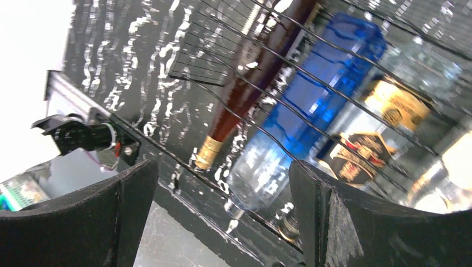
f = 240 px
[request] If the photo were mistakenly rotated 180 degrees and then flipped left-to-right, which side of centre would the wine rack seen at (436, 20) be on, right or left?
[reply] right
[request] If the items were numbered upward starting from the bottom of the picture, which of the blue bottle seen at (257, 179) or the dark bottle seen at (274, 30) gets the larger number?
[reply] the dark bottle
